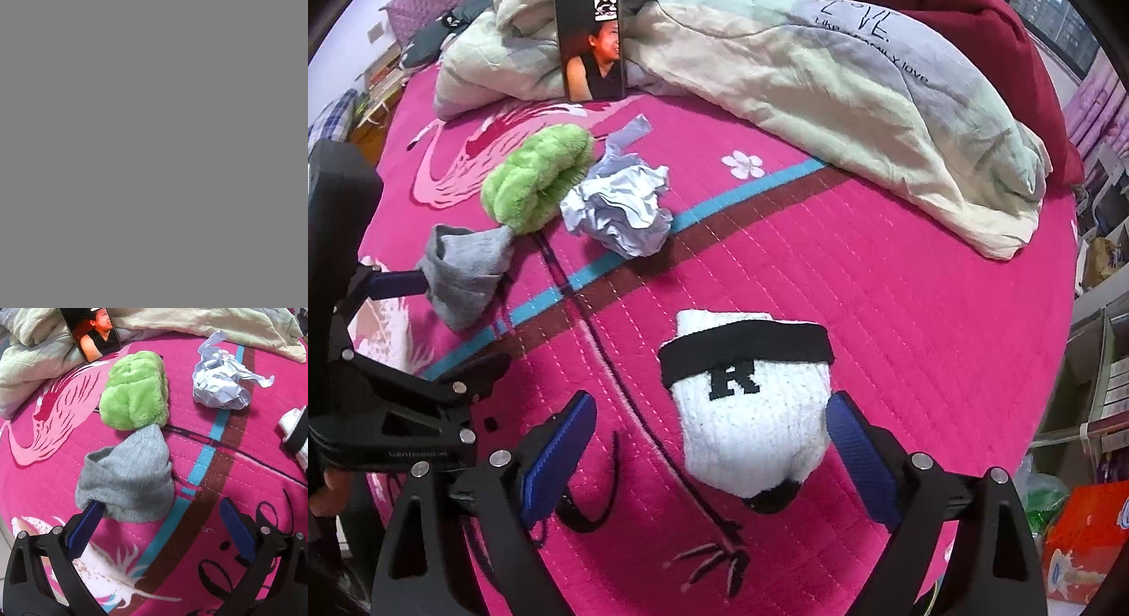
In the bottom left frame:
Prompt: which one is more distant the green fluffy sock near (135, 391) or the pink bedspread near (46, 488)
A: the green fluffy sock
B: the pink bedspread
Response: B

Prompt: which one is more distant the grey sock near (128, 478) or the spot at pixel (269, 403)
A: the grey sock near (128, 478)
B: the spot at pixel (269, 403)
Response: B

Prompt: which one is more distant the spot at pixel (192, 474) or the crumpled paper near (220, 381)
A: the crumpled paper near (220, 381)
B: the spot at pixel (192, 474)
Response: B

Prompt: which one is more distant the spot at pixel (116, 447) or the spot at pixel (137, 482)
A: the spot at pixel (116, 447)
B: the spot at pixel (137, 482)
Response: A

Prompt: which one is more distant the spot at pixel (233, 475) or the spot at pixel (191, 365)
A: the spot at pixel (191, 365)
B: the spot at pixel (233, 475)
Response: A

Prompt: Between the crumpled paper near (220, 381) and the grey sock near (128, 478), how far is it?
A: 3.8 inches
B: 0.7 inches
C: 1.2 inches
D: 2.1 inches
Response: A

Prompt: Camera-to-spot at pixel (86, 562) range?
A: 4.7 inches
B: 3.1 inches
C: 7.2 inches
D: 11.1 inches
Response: A

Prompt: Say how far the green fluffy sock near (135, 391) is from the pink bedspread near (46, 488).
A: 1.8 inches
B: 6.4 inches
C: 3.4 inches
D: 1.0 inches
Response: B

